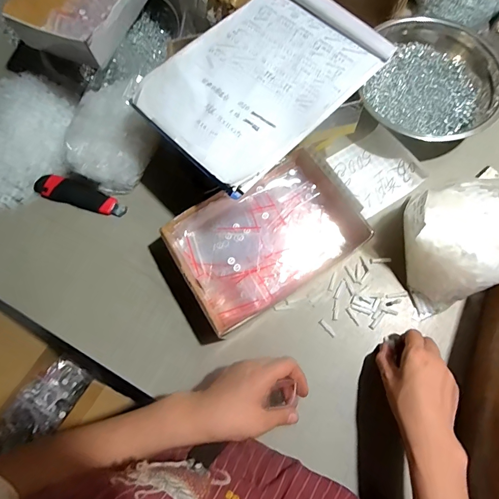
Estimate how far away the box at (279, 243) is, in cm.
51.9
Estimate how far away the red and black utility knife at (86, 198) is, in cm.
57.7
